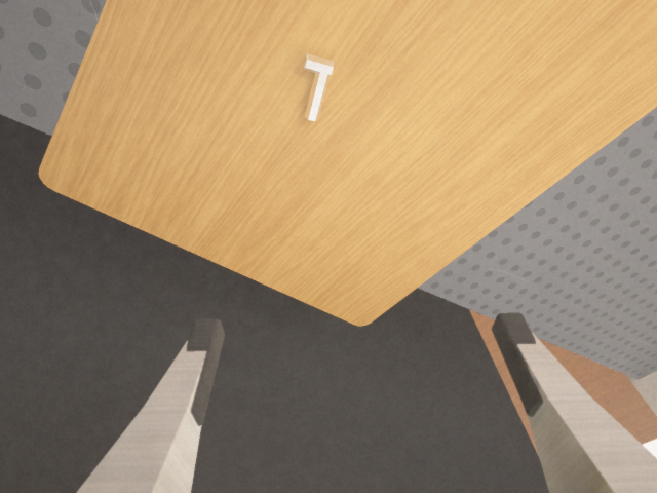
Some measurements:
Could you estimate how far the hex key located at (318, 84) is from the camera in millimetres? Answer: 246 mm
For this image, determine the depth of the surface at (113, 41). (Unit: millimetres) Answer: 228 mm
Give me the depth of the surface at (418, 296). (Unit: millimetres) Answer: 902 mm
